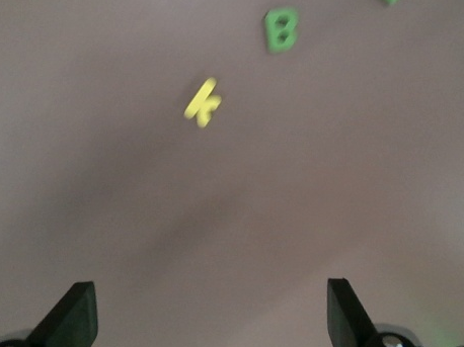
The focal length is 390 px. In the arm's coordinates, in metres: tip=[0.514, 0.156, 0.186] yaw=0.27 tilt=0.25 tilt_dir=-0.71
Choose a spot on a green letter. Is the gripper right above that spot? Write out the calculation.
Green letter: at (281, 20)
Spot straight below the gripper: (193, 143)
Error right in the image ≈ 0.077 m
Error up in the image ≈ 0.102 m
Image right, in the arm's axes = (cos(yaw), sin(yaw)) = (cos(0.27), sin(0.27)) = (0.964, 0.267)
Image up, in the arm's axes = (-sin(yaw), cos(yaw)) = (-0.267, 0.964)
Move = error right · image right + error up · image up = 0.077 · (0.964, 0.267) + 0.102 · (-0.267, 0.964) = (0.047, 0.119) m
Target = tip + move = (0.514, 0.156) + (0.047, 0.119) = (0.561, 0.275) m
Distance to move = √(0.047² + 0.119²) = 0.128 m
Lined up (within 0.02 m)? 0.128 ≥ 0.02, so no
